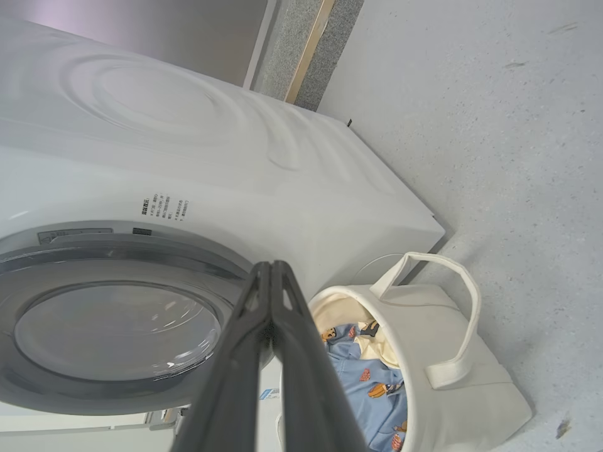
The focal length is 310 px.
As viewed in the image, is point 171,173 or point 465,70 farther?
point 465,70

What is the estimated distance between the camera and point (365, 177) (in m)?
0.57

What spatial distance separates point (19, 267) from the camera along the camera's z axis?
0.936 ft

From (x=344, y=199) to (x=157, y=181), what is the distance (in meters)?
0.25

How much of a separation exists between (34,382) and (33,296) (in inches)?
8.86

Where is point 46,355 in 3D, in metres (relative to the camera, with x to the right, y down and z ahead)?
(-0.384, 0.197, 0.425)

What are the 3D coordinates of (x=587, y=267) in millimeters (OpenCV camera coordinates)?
(349, 51, 399)

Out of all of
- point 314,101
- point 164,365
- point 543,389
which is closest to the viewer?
point 543,389

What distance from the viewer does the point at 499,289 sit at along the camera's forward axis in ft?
1.60

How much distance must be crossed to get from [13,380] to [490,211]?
780mm

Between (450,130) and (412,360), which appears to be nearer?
(412,360)

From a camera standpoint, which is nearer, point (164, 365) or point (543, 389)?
point (543, 389)

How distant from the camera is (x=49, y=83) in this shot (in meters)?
0.37

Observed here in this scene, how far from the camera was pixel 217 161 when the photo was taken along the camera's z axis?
39.2cm

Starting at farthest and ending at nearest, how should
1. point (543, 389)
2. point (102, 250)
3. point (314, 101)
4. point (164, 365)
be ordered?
point (314, 101), point (164, 365), point (543, 389), point (102, 250)

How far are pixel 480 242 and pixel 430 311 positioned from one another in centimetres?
16.1

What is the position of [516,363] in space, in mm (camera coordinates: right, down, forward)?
(295, 190, 446)

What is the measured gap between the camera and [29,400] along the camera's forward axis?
43.7 cm

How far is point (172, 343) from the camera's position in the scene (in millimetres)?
510

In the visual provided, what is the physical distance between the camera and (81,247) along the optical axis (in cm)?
30.0

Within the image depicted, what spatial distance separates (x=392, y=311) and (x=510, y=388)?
0.18 meters

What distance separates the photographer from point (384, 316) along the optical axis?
0.39m

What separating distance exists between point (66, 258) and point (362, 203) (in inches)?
14.81
